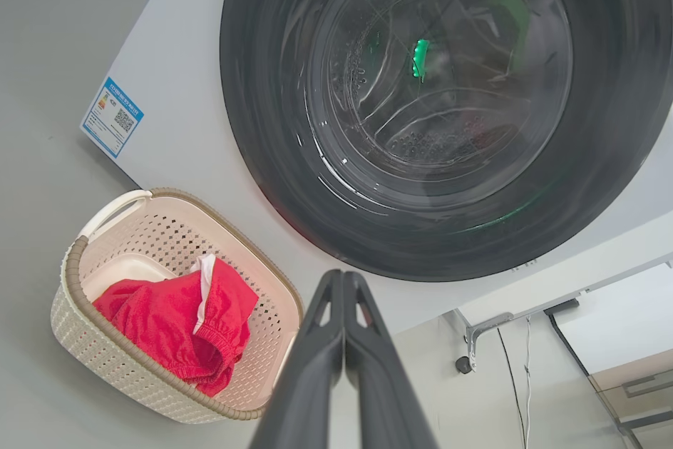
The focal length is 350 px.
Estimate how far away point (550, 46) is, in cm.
33.8
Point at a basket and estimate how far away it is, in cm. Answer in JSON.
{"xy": [147, 235], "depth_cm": 45.1}
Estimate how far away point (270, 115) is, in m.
0.40
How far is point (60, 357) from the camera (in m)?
0.34
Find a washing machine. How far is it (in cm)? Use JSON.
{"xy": [442, 128], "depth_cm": 41.2}
